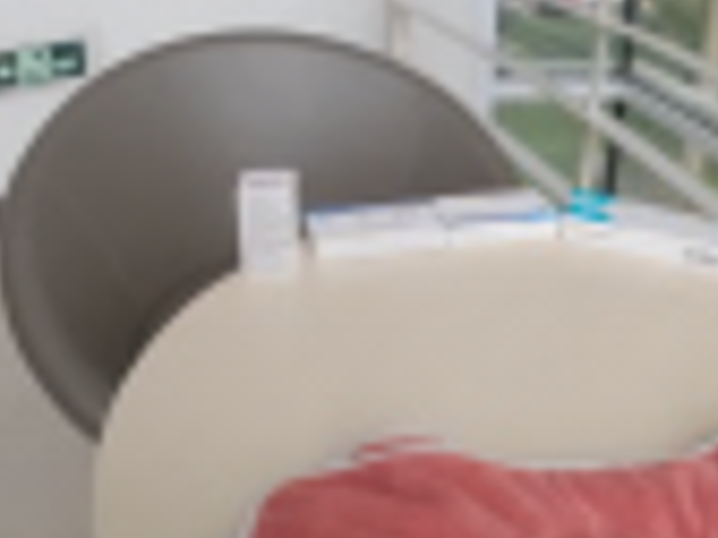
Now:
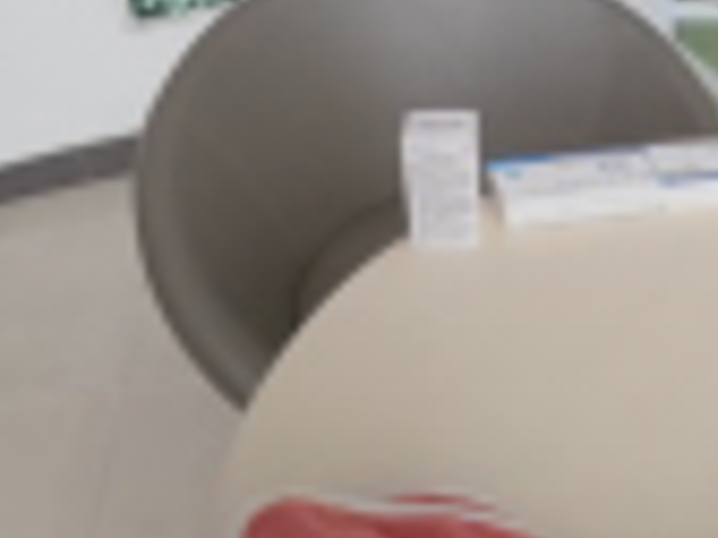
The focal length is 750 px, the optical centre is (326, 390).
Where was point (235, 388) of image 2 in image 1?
[87, 420]
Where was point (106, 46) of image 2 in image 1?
out of view
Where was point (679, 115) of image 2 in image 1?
[476, 176]
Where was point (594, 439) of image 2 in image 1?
[383, 402]
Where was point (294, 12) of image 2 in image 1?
[144, 87]
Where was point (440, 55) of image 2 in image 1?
[270, 131]
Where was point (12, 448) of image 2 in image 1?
out of view
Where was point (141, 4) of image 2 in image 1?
out of view
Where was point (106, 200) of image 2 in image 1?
out of view
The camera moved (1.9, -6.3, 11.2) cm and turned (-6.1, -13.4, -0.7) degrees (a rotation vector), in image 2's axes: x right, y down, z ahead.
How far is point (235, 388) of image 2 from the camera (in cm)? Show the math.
Match in image 1: (87, 420)
Lens distortion: too large to triangulate
Estimated depth ≈ 80.6 cm
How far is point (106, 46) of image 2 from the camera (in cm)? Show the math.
Match in image 1: out of view, so can't triangulate
Estimated depth ≈ 213.6 cm
